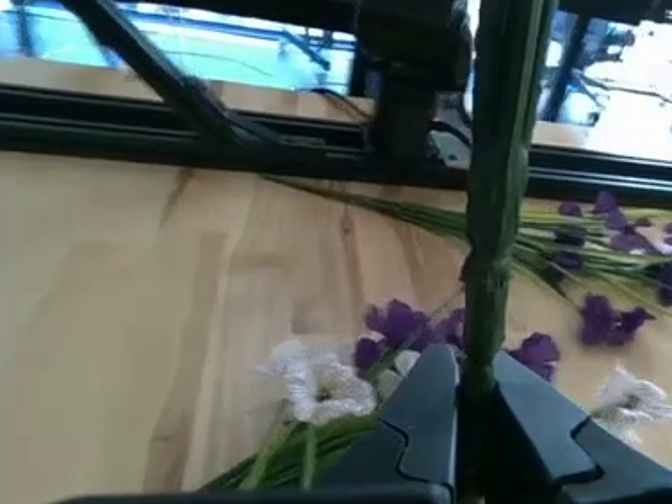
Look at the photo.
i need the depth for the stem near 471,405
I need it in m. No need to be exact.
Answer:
approx. 0.08m
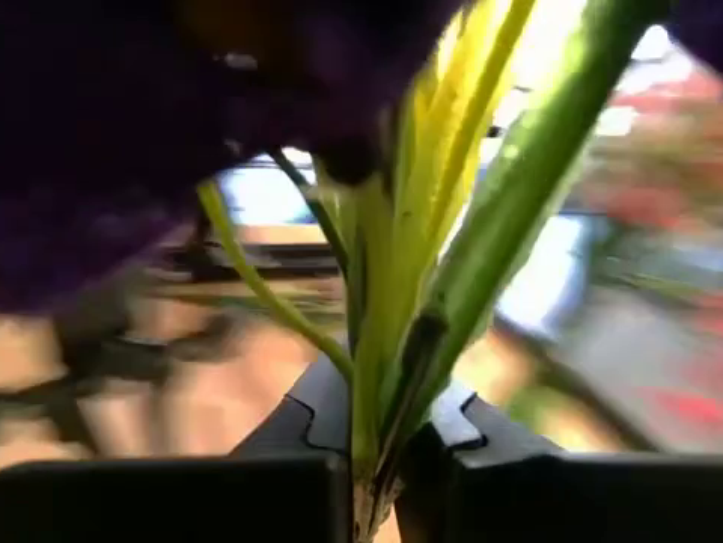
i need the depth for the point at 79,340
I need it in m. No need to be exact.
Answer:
approx. 0.26m
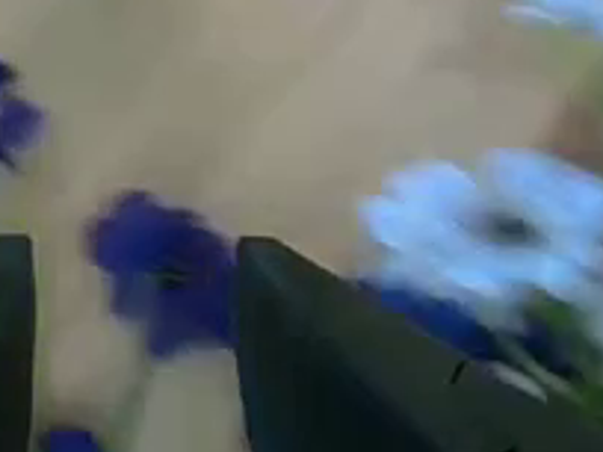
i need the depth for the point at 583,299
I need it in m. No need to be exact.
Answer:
approx. 0.29m
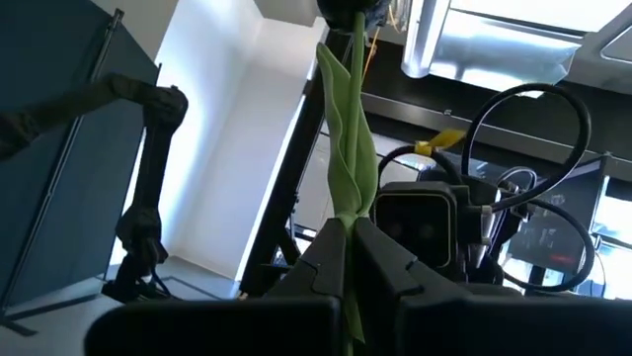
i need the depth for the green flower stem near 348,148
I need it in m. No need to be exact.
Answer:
approx. 0.11m
